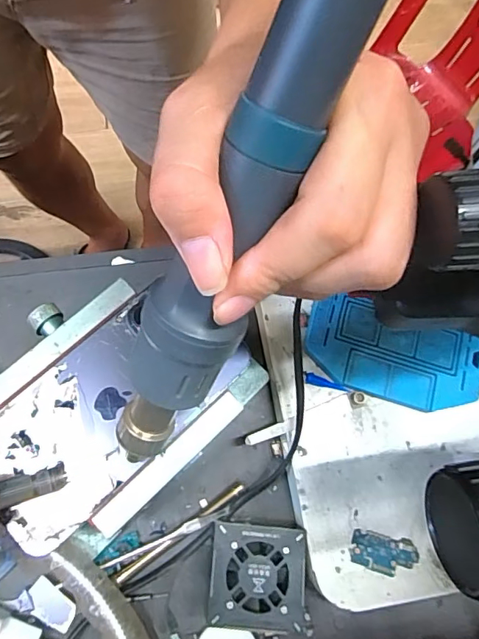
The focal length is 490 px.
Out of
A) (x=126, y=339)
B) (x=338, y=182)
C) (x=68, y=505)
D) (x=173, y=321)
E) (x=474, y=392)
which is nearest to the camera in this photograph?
(x=338, y=182)

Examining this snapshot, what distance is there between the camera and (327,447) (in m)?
0.322

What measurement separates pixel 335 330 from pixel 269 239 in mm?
191

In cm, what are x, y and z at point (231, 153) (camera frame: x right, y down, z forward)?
(-0.3, -5.2, 15.3)

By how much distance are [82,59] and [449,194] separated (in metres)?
0.519

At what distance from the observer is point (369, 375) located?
1.080 ft

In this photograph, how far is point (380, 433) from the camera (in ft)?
1.077

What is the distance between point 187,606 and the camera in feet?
1.016

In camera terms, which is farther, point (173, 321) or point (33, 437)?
point (33, 437)

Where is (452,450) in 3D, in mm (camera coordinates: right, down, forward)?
(137, 85, 327)

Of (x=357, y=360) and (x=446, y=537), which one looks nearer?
(x=446, y=537)

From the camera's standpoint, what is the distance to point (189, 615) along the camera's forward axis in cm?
30.9

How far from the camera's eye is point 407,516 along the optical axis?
0.314 metres

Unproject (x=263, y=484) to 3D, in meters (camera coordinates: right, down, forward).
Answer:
(0.015, 0.110, 0.329)

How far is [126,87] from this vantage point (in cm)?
56.1

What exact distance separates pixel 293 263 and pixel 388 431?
0.213 metres

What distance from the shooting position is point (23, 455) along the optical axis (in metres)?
0.257

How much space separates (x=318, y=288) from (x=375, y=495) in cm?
20.0

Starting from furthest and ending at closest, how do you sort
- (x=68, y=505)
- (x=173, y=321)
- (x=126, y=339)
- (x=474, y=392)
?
(x=474, y=392) > (x=126, y=339) > (x=68, y=505) > (x=173, y=321)

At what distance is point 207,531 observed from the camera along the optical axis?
0.319 m

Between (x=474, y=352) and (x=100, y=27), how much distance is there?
1.531ft

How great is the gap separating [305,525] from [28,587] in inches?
6.93
